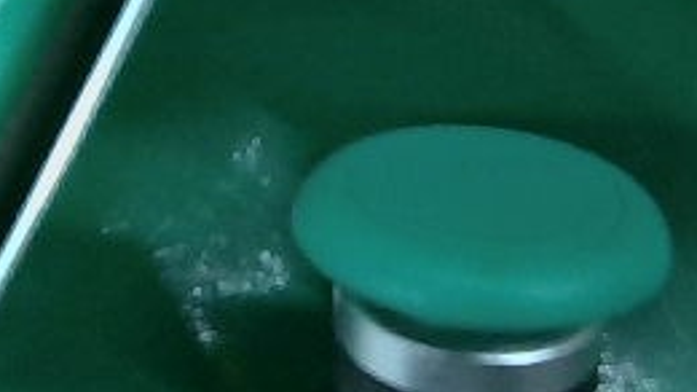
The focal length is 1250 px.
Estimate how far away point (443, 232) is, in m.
0.13
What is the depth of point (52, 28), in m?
0.18
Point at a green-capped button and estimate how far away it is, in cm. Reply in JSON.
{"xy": [497, 232], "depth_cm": 13.4}
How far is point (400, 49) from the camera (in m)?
0.14
